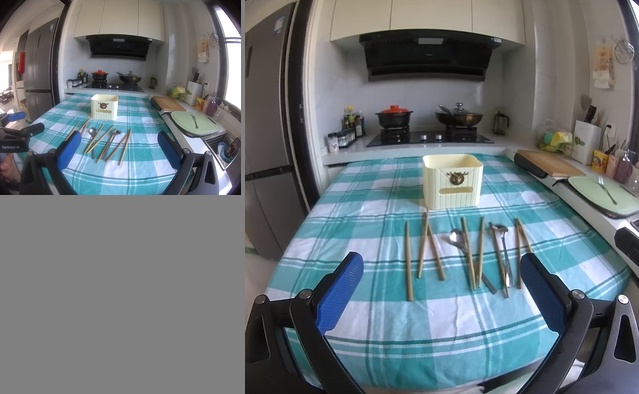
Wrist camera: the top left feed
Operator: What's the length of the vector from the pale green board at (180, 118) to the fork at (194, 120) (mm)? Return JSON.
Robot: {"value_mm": 116}
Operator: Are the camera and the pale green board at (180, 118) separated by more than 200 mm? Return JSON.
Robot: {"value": true}
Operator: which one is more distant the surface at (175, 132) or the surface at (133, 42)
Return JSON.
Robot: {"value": "surface at (133, 42)"}
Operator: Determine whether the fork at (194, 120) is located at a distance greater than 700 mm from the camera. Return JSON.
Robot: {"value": false}
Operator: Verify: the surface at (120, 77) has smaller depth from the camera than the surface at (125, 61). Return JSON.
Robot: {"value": true}
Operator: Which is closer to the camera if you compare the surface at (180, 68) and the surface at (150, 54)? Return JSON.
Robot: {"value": "surface at (180, 68)"}
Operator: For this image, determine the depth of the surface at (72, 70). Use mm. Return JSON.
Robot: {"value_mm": 1136}
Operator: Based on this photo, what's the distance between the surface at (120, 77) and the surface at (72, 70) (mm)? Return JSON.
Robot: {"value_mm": 698}
